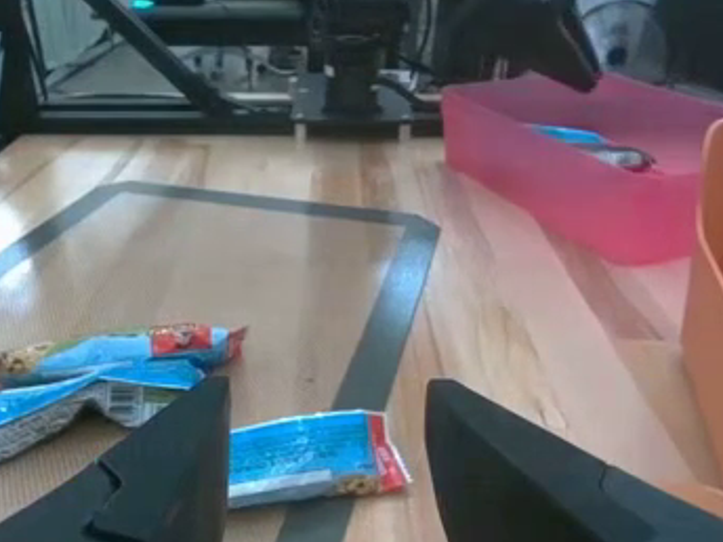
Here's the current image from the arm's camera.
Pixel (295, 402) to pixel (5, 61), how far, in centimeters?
56.5

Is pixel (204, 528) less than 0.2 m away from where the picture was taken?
yes

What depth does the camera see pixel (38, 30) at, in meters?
0.729

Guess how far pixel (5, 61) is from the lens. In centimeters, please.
68.3

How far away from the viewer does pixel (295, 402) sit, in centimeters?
34.2

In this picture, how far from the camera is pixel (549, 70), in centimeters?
51.9

